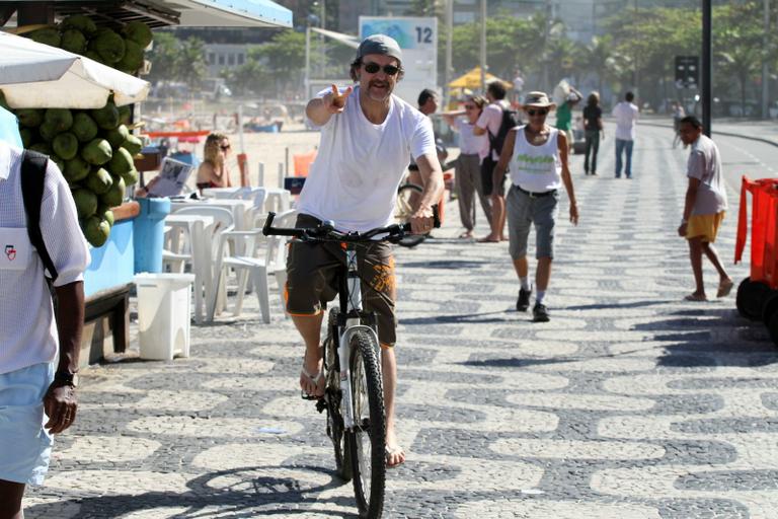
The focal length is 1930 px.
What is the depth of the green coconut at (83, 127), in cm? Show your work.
Opposite edges: (75, 113), (94, 138)
Actual span ≈ 17.8 cm
Span in the image = √((94 − 75)² + (138 − 113)²) = 31 px
Distance from the camera = focal length × actual span / span in the image = 1930 × 17.8 / 31 = 1108.2 cm
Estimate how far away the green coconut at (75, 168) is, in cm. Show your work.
Opposite edges: (64, 176), (88, 163)
Actual span ≈ 15.6 cm
Span in the image = √((88 − 64)² + (176 − 163)²) = 27 px
Distance from the camera = focal length × actual span / span in the image = 1930 × 15.6 / 27 = 1115.1 cm
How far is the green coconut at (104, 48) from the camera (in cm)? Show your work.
Opposite edges: (88, 46), (125, 46)
Actual span ≈ 22.9 cm
Span in the image = 125 − 88 = 37 px
Distance from the camera = focal length × actual span / span in the image = 1930 × 22.9 / 37 = 1194.5 cm
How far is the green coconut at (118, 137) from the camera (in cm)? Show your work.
Opposite edges: (109, 142), (128, 129)
Actual span ≈ 14.1 cm
Span in the image = √((128 − 109)² + (142 − 129)²) = 23 px
Distance from the camera = focal length × actual span / span in the image = 1930 × 14.1 / 23 = 1183.2 cm
